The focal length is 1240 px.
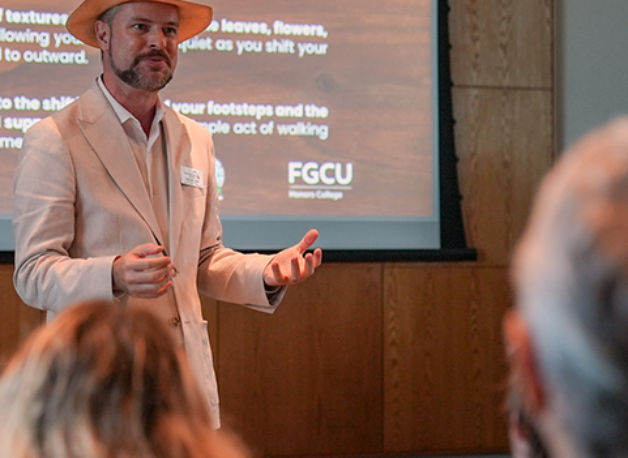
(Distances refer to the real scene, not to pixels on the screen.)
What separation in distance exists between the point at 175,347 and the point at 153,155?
6.93 feet

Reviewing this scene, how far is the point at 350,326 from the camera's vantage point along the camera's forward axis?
4901 millimetres

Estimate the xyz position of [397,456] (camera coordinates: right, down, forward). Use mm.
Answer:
(331, 896, 5006)

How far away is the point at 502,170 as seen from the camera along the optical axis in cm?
513

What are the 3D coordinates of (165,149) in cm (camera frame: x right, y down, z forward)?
(-38, -20, 318)

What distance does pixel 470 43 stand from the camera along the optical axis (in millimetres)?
5063

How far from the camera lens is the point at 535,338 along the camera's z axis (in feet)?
2.74

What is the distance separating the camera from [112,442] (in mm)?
1041

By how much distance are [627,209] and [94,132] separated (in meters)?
2.43

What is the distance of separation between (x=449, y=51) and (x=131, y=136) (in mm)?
2162

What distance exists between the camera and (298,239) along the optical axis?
4.85 meters

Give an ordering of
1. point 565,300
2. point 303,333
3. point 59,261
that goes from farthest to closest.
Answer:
point 303,333
point 59,261
point 565,300

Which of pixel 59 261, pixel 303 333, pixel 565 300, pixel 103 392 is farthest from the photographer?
pixel 303 333

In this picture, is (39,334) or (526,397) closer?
(526,397)

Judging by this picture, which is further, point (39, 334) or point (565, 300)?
point (39, 334)

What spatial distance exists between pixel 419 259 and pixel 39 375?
3958 millimetres

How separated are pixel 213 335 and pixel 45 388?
3.70 meters

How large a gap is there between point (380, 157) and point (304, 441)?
115cm

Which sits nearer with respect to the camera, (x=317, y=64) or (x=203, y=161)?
(x=203, y=161)

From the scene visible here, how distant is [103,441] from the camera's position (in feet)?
3.41

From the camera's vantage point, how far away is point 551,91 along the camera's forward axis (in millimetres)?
5163

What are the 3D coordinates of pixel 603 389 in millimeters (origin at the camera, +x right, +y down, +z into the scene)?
(184, 102, 800)

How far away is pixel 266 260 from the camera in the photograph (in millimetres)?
3116
